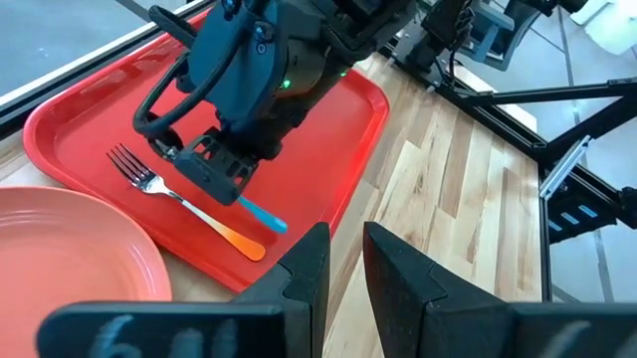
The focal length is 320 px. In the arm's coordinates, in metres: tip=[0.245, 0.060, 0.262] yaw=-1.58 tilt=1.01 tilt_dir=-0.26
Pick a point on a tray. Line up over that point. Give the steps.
Tray: pixel (302, 187)
Where the gripper would land: (230, 348)
Error right in the image ≈ 0.065 m
Error up in the image ≈ 0.207 m
Image right, in the arm's axes = (cos(yaw), sin(yaw)) = (cos(-1.58), sin(-1.58)) = (-0.009, -1.000)
Image up, in the arm's axes = (-sin(yaw), cos(yaw)) = (1.000, -0.009)
Move = error right × image right + error up × image up = 0.065 × (-0.009, -1.000) + 0.207 × (1.000, -0.009) = (0.206, -0.067) m
Target = tip + move = (0.245, 0.060) + (0.206, -0.067) = (0.451, -0.007) m
Length of the move = √(0.206² + (-0.067)²) = 0.217 m
Lined up to begin with (within 0.02 m)? 0.217 ≥ 0.02, so no
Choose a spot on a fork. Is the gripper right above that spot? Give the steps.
Fork: pixel (137, 173)
Where the gripper would land: (230, 348)
Error right in the image ≈ -0.136 m
Error up in the image ≈ 0.171 m
Image right, in the arm's axes = (cos(yaw), sin(yaw)) = (cos(-1.58), sin(-1.58)) = (-0.009, -1.000)
Image up, in the arm's axes = (-sin(yaw), cos(yaw)) = (1.000, -0.009)
Move = error right × image right + error up × image up = -0.136 × (-0.009, -1.000) + 0.171 × (1.000, -0.009) = (0.172, 0.134) m
Target = tip + move = (0.245, 0.060) + (0.172, 0.134) = (0.417, 0.194) m
Length of the move = √(0.172² + 0.134²) = 0.218 m
Lined up (within 0.02 m)? 0.218 ≥ 0.02, so no
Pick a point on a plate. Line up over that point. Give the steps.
Plate: pixel (81, 255)
Where the gripper would land: (230, 348)
Error right in the image ≈ -0.156 m
Error up in the image ≈ 0.071 m
Image right, in the arm's axes = (cos(yaw), sin(yaw)) = (cos(-1.58), sin(-1.58)) = (-0.009, -1.000)
Image up, in the arm's axes = (-sin(yaw), cos(yaw)) = (1.000, -0.009)
Move = error right × image right + error up × image up = -0.156 × (-0.009, -1.000) + 0.071 × (1.000, -0.009) = (0.072, 0.155) m
Target = tip + move = (0.245, 0.060) + (0.072, 0.155) = (0.317, 0.215) m
Length of the move = √(0.072² + 0.155²) = 0.171 m
Lined up to begin with (within 0.02 m)? 0.171 ≥ 0.02, so no
